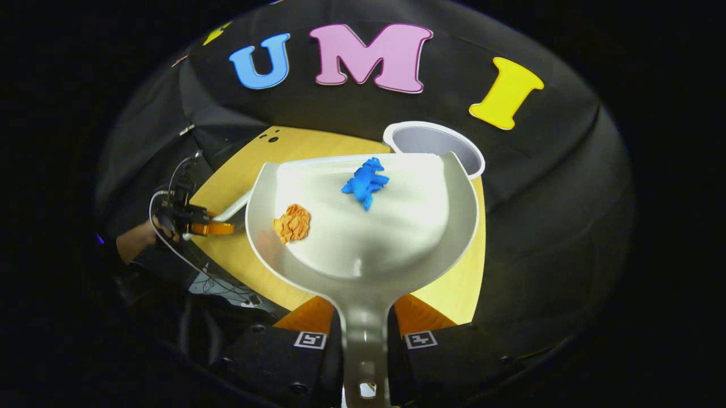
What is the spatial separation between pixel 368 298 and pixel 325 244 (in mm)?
70

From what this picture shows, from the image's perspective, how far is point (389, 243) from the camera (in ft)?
0.510

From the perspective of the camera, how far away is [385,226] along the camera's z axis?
0.533ft

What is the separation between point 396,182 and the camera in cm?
17.9

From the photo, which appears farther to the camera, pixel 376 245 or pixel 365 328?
pixel 376 245

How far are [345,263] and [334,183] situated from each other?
0.090 meters

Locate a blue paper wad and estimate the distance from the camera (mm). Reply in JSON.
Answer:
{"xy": [364, 181], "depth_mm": 168}

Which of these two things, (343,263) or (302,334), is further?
(343,263)

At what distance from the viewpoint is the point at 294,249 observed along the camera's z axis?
6.13 inches

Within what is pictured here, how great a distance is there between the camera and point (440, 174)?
178mm

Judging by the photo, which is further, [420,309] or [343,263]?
[343,263]

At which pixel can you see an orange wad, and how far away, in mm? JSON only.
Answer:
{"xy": [292, 222], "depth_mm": 159}

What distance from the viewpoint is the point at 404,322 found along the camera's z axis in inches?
3.25

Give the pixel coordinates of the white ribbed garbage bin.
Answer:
[434,144]

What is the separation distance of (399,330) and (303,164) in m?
0.188

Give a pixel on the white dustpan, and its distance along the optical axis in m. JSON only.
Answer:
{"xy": [391, 226], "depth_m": 0.162}

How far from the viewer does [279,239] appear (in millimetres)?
155

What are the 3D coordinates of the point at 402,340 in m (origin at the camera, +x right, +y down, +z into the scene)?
(0.019, 0.073, 0.065)

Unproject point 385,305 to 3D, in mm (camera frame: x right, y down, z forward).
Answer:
(14, 72, 102)

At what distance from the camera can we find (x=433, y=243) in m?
0.150

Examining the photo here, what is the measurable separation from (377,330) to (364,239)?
0.299 ft
